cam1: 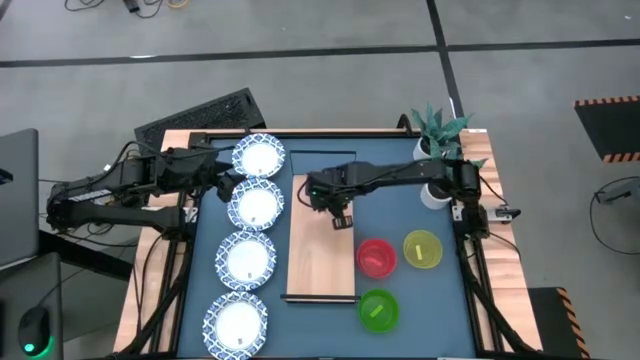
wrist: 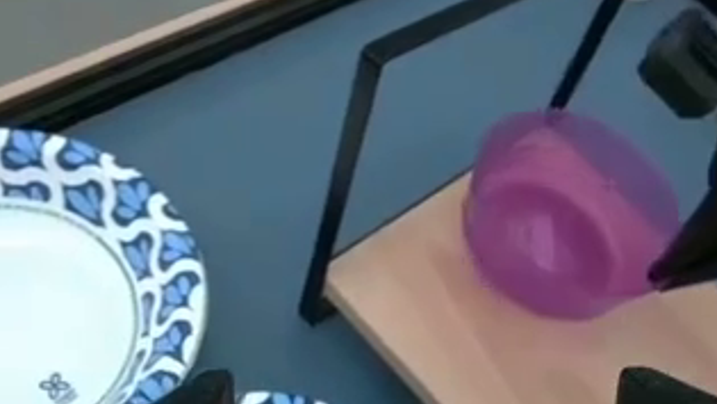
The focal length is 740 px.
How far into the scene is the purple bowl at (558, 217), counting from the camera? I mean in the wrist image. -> Somewhere near 38.2 cm.
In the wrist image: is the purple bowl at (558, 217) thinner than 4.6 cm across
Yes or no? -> No
